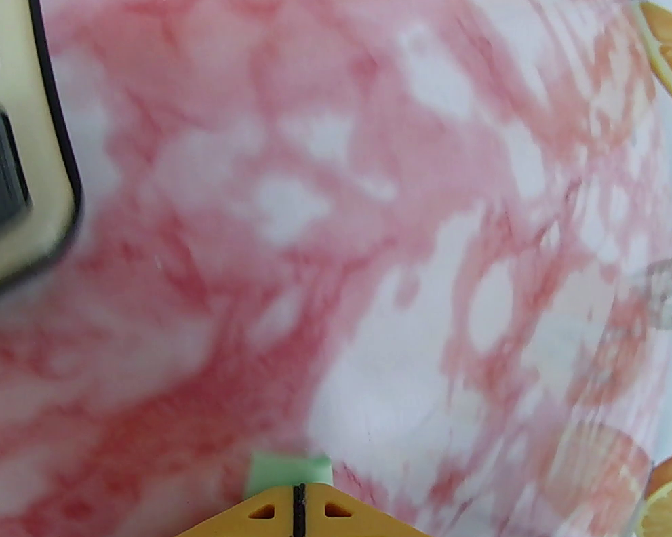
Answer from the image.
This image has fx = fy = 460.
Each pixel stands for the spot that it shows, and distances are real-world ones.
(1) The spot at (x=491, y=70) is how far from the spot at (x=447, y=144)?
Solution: It comes to 4 cm.
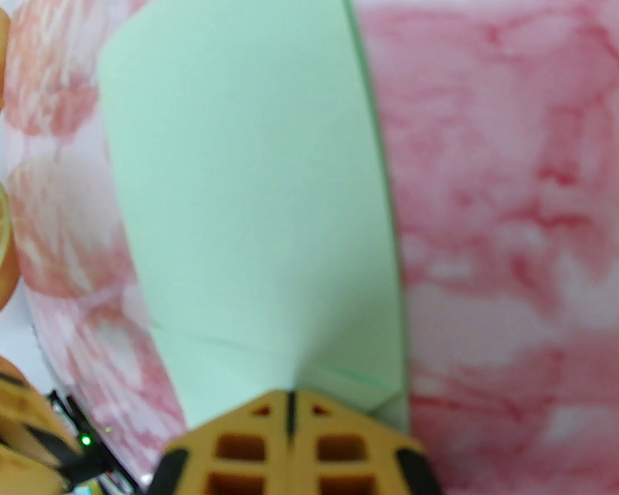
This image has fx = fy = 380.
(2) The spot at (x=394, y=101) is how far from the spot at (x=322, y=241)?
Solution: It comes to 3 cm.
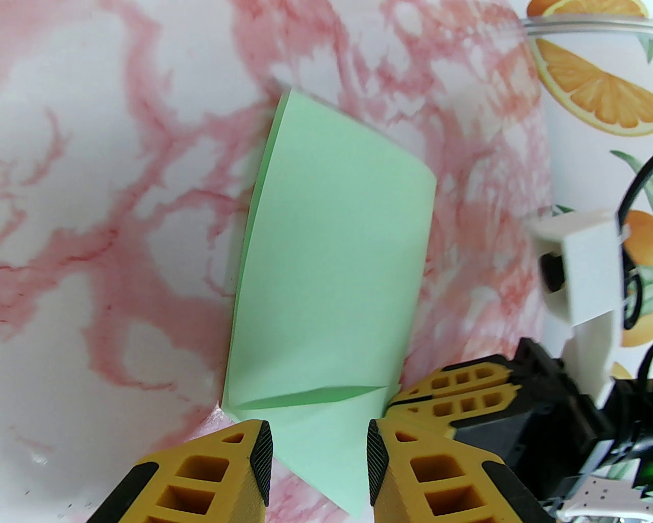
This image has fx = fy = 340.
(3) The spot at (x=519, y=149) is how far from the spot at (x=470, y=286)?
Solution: It comes to 20 cm.
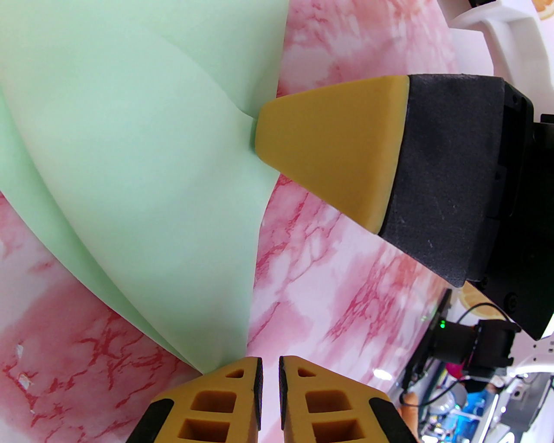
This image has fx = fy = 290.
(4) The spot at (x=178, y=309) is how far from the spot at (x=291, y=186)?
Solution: It comes to 6 cm.
